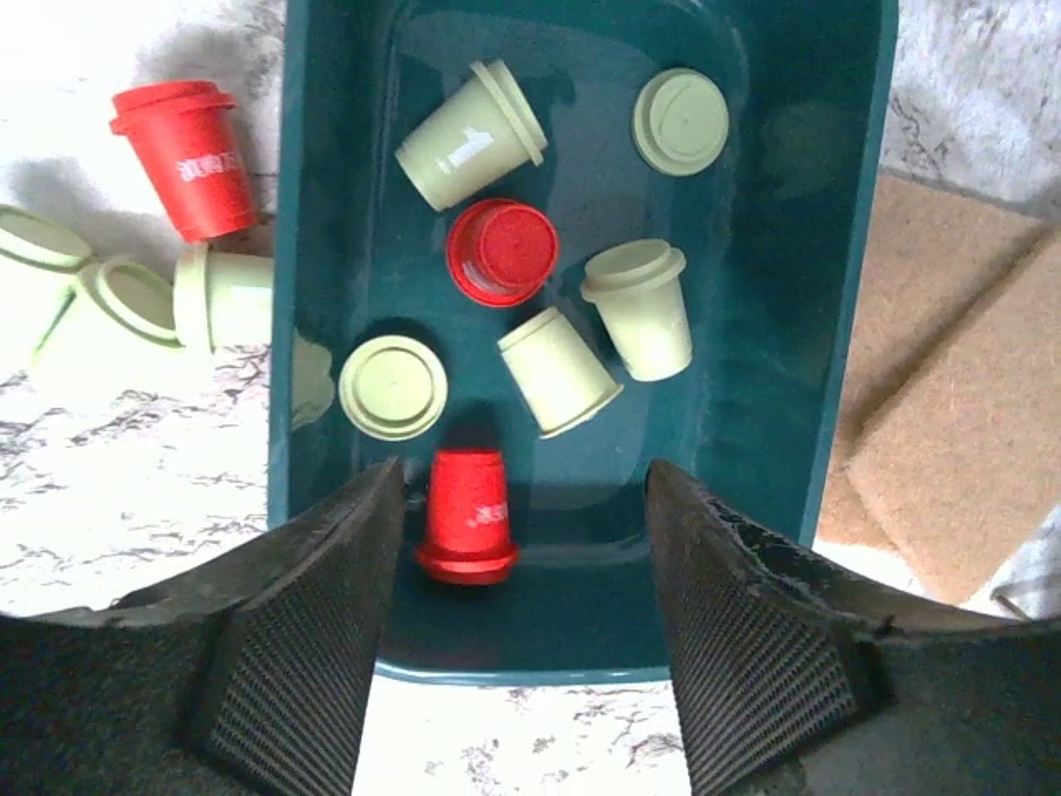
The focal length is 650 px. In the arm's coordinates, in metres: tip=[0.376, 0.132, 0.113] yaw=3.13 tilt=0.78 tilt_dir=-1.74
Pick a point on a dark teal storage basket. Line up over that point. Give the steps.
Dark teal storage basket: pixel (771, 223)
Where the gripper would land: (479, 422)
Error right in the image: about 0.099 m
Error up in the image: about 0.071 m
Image right, in the arm's axes = (cos(yaw), sin(yaw)) = (cos(3.13), sin(3.13)) = (-1.000, 0.012)
Image up, in the arm's axes = (-sin(yaw), cos(yaw)) = (-0.012, -1.000)
Move = error right * image right + error up * image up = 0.099 * (-1.000, 0.012) + 0.071 * (-0.012, -1.000) = (-0.100, -0.070) m
Goal = tip + move = (0.376, 0.132) + (-0.100, -0.070) = (0.276, 0.062) m
Distance to move = sqrt((-0.100)^2 + (-0.070)^2) = 0.122 m
Already lined up (within 0.02 m)? 0.122 >= 0.02, so no
